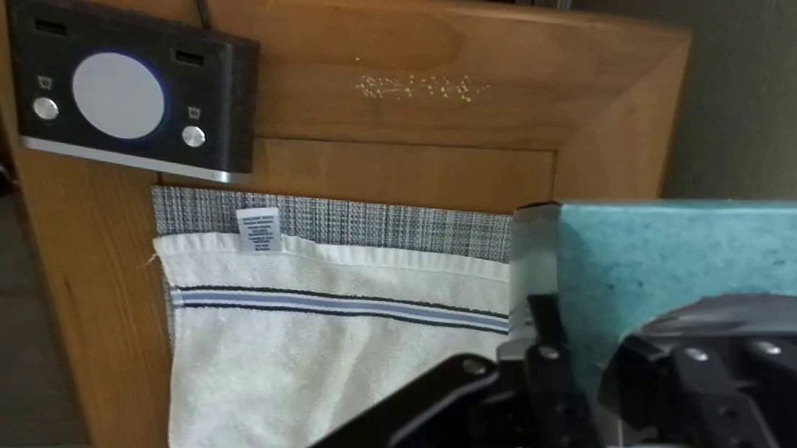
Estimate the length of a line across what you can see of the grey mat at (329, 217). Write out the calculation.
Real size ≈ 3.1 cm
Edges: (328, 244), (331, 200)
Size in the image = sqrt((331 - 328)^2 + (244 - 200)^2) = 44 px
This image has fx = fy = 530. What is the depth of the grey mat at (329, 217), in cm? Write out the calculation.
Depth = focal length * real size / size in the image = 530 * 3.1 / 44 = 37.3 cm
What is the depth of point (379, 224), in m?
0.359
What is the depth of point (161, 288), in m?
0.359
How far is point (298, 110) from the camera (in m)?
0.325
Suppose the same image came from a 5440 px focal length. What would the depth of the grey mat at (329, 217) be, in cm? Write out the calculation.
Depth = focal length * real size / size in the image = 5440 * 3.1 / 44 = 383.3 cm
